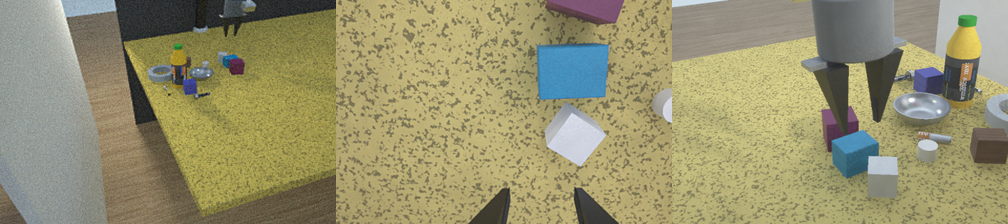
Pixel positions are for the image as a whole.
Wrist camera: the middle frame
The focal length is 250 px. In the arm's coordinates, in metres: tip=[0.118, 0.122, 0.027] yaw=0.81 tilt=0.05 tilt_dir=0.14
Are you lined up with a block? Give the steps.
Block: at (573, 134)
Spot straight below the gripper: (537, 128)
Error right in the image ~ 0.031 m
Error up in the image ~ 0.008 m, ignoring height (the point only appears below the landing spot because of the viewpoint)
Image right, in the arm's axes = (cos(yaw), sin(yaw)) = (cos(0.81), sin(0.81)) = (0.689, 0.724)
Image up, in the arm's axes = (-sin(yaw), cos(yaw)) = (-0.724, 0.689)
Move = error right * image right + error up * image up = 0.031 * (0.689, 0.724) + 0.008 * (-0.724, 0.689) = (0.016, 0.028) m
Target = tip + move = (0.118, 0.122) + (0.016, 0.028) = (0.134, 0.150) m
Distance to move = sqrt(0.016**2 + 0.028**2) = 0.032 m
Lined up (within 0.02 m)? 0.032 >= 0.02, so no
